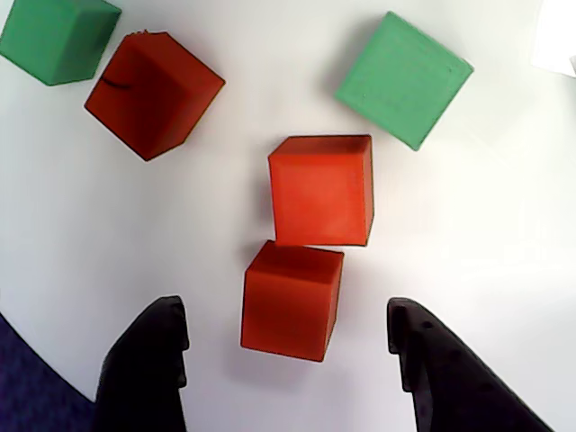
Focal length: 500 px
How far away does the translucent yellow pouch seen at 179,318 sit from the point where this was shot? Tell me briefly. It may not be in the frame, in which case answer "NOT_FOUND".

NOT_FOUND

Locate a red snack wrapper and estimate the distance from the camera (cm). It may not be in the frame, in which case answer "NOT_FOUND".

NOT_FOUND

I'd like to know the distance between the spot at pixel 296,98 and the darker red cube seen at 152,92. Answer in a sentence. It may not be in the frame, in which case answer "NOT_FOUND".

The Euclidean distance from the spot at pixel 296,98 to the darker red cube seen at 152,92 measures 3.7 centimetres.

